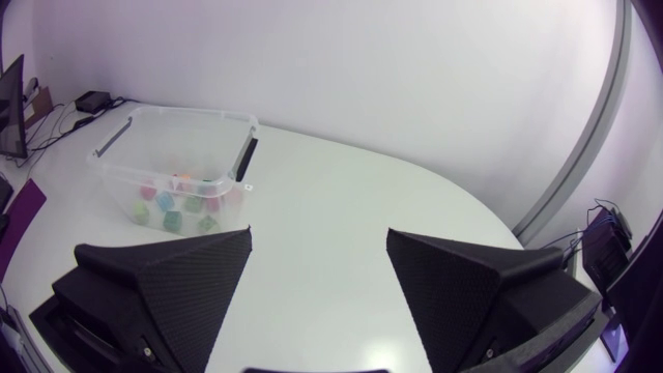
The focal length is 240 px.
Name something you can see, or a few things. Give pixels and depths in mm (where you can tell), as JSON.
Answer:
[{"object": "small black box", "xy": [93, 101]}, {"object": "container", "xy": [176, 155], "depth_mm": 424}]

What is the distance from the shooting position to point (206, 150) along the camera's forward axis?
422 millimetres

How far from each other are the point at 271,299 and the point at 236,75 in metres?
0.60

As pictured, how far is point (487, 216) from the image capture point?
0.56 metres

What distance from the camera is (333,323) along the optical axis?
31.2cm

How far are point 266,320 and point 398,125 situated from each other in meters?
0.58

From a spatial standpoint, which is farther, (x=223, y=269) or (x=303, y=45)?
(x=303, y=45)

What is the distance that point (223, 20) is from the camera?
516mm

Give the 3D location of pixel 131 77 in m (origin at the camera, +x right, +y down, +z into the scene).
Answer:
(-0.788, -0.402, 0.670)

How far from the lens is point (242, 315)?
29.7 cm

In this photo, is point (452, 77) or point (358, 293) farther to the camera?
point (452, 77)

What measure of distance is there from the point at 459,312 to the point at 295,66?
2.095 ft

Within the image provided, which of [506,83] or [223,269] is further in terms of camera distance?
[506,83]

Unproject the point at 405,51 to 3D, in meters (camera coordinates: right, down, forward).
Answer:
(0.207, -0.306, 0.503)

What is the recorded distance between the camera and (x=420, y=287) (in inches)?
2.92

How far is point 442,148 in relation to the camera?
0.65 metres

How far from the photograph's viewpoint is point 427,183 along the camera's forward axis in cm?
62.2

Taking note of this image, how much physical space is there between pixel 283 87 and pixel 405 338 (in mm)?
661
